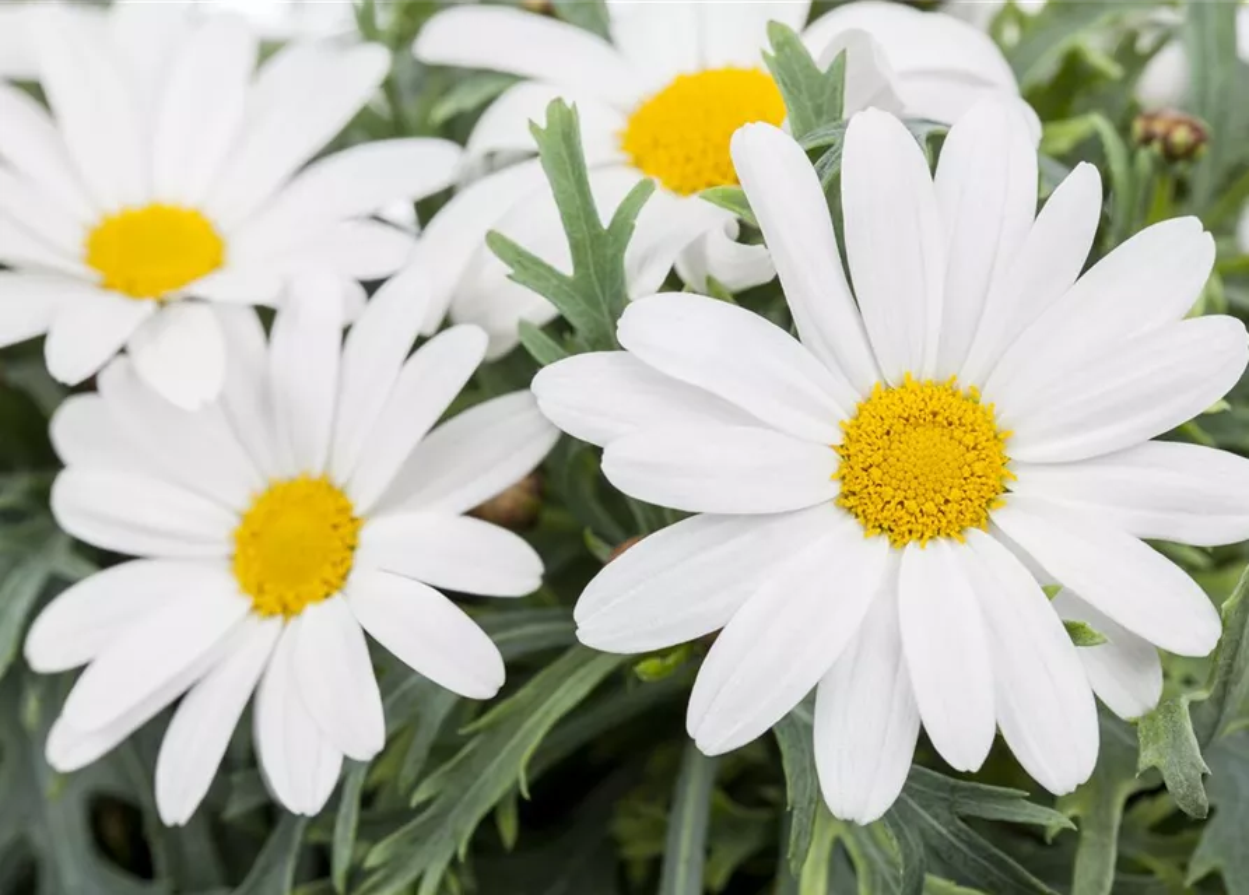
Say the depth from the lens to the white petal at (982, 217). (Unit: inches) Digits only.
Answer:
5.8
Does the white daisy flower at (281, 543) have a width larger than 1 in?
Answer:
Yes.
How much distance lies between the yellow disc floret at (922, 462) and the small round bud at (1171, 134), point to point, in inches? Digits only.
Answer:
2.3
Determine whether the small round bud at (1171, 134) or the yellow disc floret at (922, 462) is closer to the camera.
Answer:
yellow disc floret
